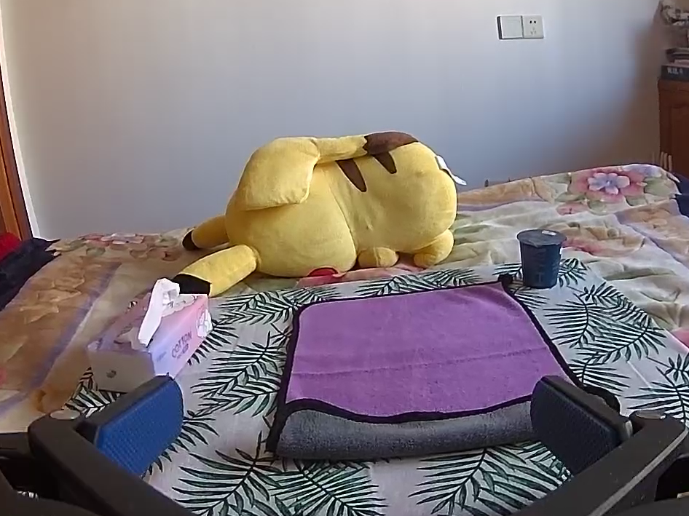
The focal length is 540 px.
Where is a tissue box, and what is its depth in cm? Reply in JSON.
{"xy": [122, 363], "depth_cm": 52.5}
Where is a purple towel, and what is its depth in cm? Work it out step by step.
Position in the image: (430, 370)
Edges: (283, 387), (559, 358)
Size in pixels = √((559 − 283)² + (387 − 358)²) = 278 px
True size ≈ 28.4 cm
Depth = focal length × true size ÷ size in pixels = 540 × 28.4 ÷ 278 = 55.2 cm
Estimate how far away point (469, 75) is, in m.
1.800
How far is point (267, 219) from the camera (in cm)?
83.2
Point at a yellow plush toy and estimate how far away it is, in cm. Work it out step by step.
Position in the image: (309, 206)
Edges: (305, 138), (323, 267)
Size in pixels = √((323 − 305)² + (267 − 138)²) = 130 px
True size ≈ 21.4 cm
Depth = focal length × true size ÷ size in pixels = 540 × 21.4 ÷ 130 = 88.9 cm
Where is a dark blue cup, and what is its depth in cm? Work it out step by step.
Position in the image: (539, 245)
Edges: (541, 229), (541, 287)
Size in pixels = 287 − 229 = 58 px
True size ≈ 7.9 cm
Depth = focal length × true size ÷ size in pixels = 540 × 7.9 ÷ 58 = 73.6 cm
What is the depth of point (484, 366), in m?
0.532
